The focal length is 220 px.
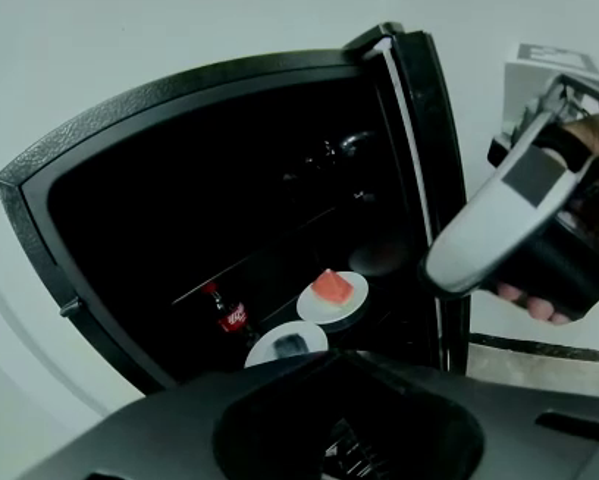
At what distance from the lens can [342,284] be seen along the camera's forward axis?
401mm

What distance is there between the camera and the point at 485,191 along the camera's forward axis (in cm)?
6.5

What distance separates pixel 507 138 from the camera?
0.359ft

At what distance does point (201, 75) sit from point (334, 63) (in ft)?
0.41

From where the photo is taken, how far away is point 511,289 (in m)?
0.08

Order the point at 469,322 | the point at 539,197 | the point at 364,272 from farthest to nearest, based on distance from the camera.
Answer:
1. the point at 364,272
2. the point at 469,322
3. the point at 539,197

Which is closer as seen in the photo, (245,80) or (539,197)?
(539,197)

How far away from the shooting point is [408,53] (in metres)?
0.18

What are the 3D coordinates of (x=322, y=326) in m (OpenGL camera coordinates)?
(0.038, -0.154, -0.377)

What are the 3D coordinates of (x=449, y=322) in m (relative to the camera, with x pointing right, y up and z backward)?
(0.267, -0.150, -0.329)

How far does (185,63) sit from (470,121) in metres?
0.70

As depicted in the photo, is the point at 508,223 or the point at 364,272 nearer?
the point at 508,223

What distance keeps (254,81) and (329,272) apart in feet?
1.05

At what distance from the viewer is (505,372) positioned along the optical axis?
1.844 ft

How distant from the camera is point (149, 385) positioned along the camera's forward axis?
0.498ft

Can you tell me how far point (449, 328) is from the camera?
33.5 cm

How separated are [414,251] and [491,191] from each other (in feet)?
0.85

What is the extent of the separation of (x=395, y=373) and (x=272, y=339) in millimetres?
351

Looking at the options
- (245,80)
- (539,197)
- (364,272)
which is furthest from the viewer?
(364,272)

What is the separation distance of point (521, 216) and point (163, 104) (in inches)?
8.20

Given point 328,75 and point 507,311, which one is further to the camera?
point 507,311

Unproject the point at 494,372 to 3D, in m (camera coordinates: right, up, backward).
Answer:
(0.751, -0.533, -0.593)

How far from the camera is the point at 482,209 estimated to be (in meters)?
0.07
